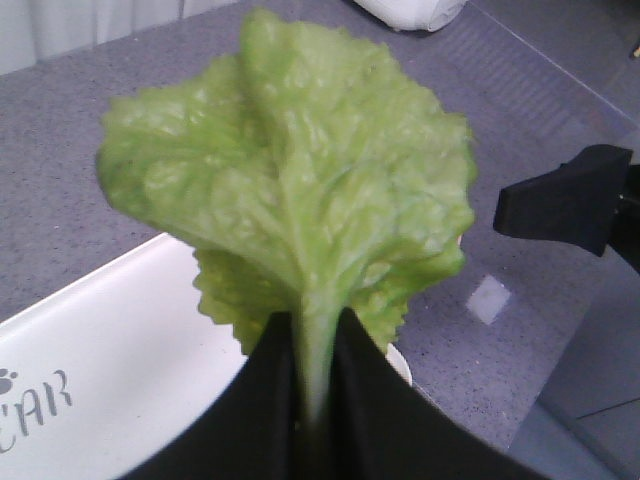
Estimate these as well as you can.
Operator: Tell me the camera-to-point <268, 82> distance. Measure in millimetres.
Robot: 129 mm
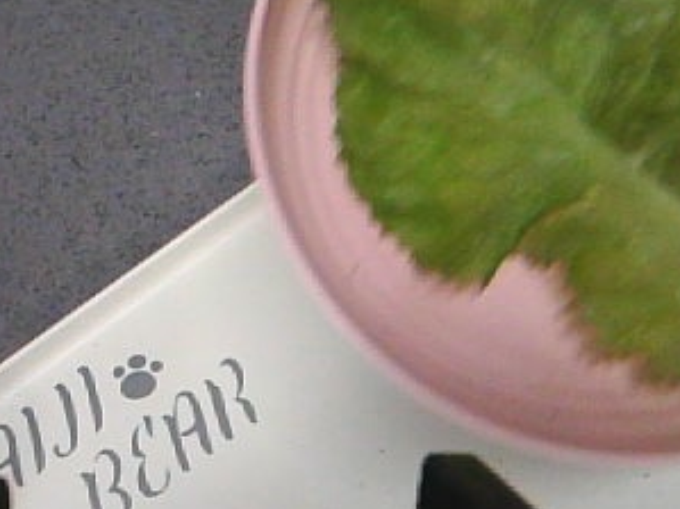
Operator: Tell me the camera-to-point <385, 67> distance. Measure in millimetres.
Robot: 317 mm
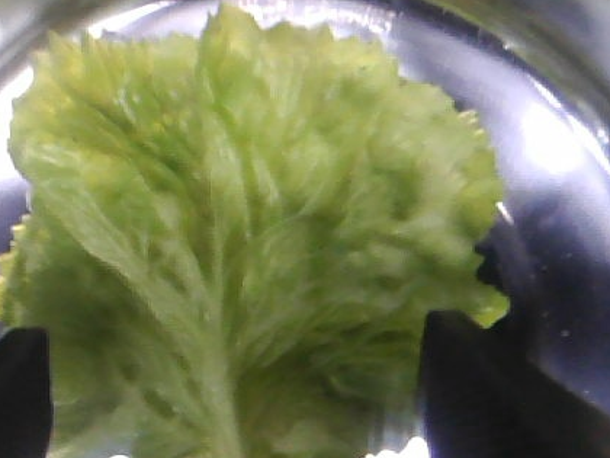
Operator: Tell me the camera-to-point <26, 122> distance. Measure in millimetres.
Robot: 120 mm
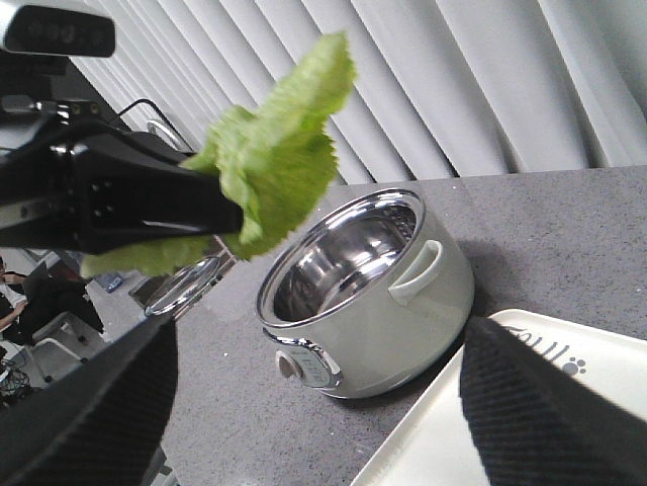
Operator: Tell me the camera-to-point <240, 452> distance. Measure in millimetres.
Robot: 628 mm
